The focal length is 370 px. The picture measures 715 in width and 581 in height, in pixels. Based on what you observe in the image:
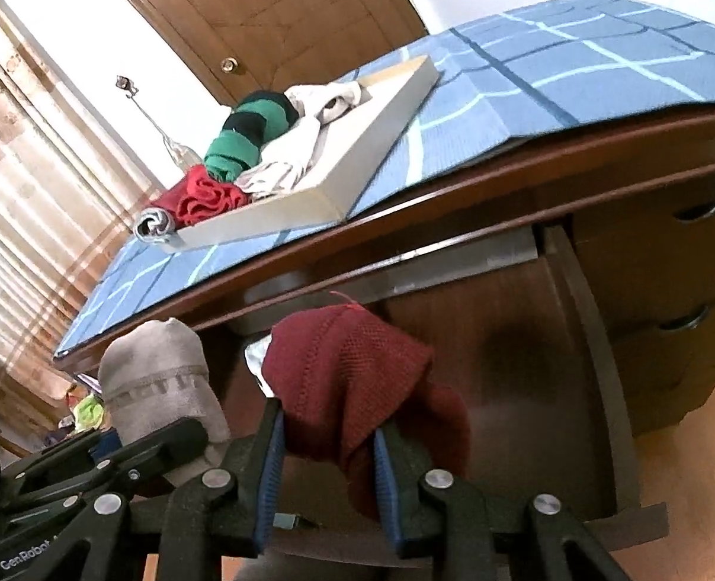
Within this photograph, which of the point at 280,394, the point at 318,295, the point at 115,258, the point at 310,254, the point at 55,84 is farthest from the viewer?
the point at 55,84

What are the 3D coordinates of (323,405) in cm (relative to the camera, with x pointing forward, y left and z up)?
(9.8, 0.9, -3.2)

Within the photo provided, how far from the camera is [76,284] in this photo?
1.384m

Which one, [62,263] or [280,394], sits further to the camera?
[62,263]

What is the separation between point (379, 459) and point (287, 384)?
1.36 inches

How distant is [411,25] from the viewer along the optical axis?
1.182 m

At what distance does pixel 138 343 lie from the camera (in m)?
0.140

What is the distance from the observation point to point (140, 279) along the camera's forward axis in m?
0.402

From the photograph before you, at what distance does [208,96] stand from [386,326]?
4.877 ft

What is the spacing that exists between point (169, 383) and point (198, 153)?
1481mm

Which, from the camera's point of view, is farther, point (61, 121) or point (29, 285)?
point (29, 285)

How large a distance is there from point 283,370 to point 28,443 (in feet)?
9.934

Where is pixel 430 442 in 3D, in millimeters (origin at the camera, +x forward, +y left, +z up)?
(108, -24, -48)

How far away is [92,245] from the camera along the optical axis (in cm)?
131.6

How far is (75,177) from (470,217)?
1603mm

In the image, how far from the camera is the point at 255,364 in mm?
379

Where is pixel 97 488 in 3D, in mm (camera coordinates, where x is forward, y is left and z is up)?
(99, 100, -76)

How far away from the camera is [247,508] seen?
6.8cm

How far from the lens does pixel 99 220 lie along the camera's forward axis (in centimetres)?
127.3

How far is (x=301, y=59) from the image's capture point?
3.980ft

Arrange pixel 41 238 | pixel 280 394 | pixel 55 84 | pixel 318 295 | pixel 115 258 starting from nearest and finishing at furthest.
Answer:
pixel 280 394 < pixel 318 295 < pixel 115 258 < pixel 55 84 < pixel 41 238

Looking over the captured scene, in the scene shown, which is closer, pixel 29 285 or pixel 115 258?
pixel 115 258
